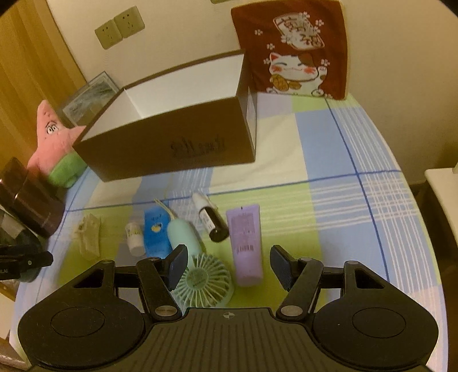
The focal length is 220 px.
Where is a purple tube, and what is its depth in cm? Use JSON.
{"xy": [248, 243], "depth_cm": 23.3}
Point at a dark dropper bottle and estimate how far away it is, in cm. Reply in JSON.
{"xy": [212, 220], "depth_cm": 26.6}
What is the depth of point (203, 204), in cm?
29.3
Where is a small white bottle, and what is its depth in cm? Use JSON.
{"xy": [134, 235], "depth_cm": 28.5}
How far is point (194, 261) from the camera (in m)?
0.226
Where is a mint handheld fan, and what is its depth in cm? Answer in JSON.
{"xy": [200, 275], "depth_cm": 21.2}
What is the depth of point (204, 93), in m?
0.480
